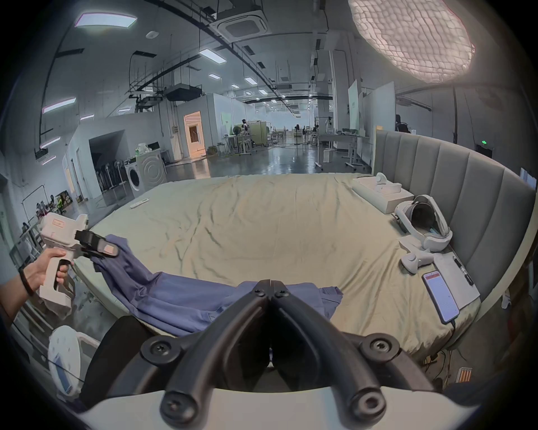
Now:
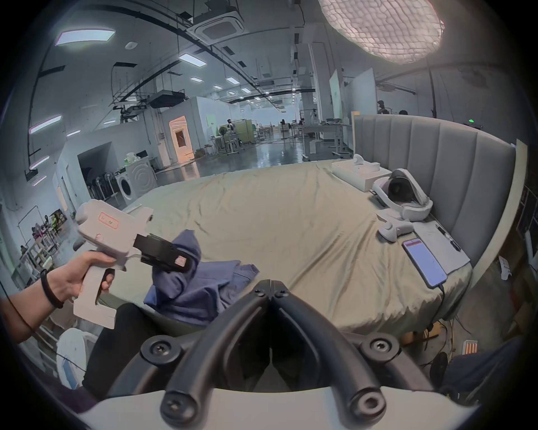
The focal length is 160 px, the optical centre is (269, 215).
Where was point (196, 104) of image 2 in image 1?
[212, 101]
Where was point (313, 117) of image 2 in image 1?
[328, 125]
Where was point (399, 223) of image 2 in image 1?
[420, 253]
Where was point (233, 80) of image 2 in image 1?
[251, 81]
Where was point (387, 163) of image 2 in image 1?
[409, 185]
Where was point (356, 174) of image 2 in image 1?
[378, 195]
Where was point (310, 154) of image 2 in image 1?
[323, 163]
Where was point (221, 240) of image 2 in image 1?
[236, 255]
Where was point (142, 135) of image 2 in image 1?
[156, 126]
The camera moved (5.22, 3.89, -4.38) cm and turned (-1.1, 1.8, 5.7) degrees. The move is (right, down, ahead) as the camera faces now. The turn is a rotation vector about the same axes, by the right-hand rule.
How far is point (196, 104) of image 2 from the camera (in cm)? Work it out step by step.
Same point in image 1: (212, 101)
Lens distortion: too large to triangulate
Estimated depth ≈ 549.6 cm
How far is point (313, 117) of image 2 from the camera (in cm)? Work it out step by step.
Same point in image 1: (328, 125)
Lens distortion: too large to triangulate
Estimated depth ≈ 576.2 cm
